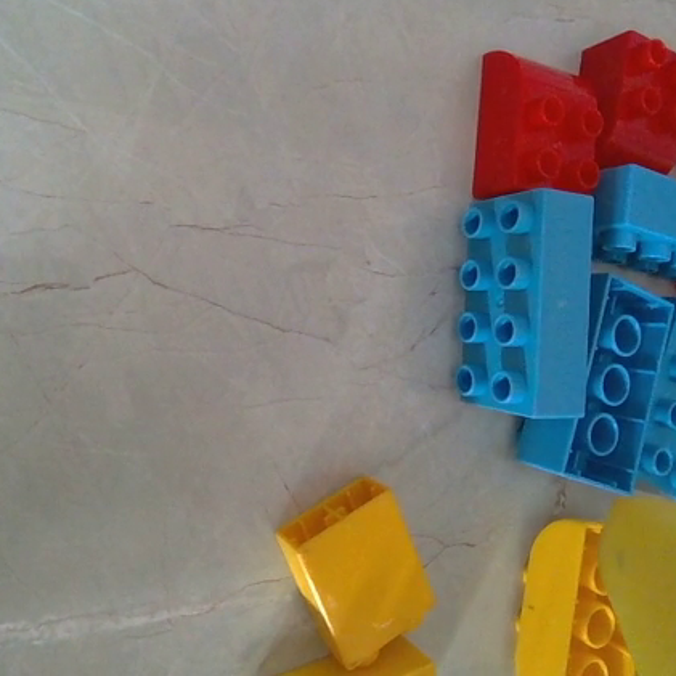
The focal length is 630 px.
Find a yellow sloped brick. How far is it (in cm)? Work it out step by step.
Pixel: (354, 570)
Opposite edges: (323, 500), (398, 637)
Apparent size = √((398 − 323)² + (637 − 500)²) = 156 px
Actual size ≈ 4.2 cm
Depth = focal length × actual size ÷ apparent size = 630 × 4.2 ÷ 156 = 17.0 cm
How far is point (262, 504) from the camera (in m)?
0.173
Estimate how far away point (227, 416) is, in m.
0.170
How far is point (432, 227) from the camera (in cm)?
19.6
